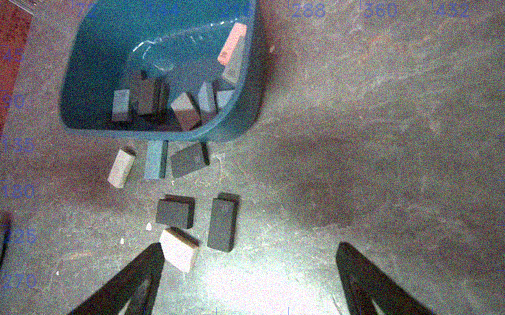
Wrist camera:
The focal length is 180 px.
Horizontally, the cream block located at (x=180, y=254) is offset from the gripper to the left.
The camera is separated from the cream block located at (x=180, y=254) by 18.4 cm.
